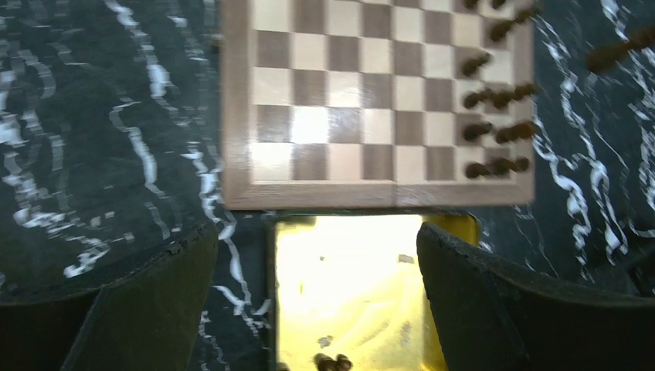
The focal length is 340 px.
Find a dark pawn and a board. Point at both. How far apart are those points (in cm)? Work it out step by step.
Dark pawn: pixel (480, 129), depth ~ 28.4 cm
Board: pixel (347, 85), depth ~ 28.2 cm
Gap in the image plane ~ 12.0 cm
Depth gap = 28.4 - 28.2 = 0.2 cm
Straight-line distance = sqrt(gap in the image plane**2 + depth gap**2) = sqrt(12.0**2 + 0.2**2) = 12.0 cm
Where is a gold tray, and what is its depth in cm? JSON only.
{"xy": [353, 305], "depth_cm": 30.4}
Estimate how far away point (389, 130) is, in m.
0.289
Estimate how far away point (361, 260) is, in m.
0.305
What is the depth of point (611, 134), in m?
0.364
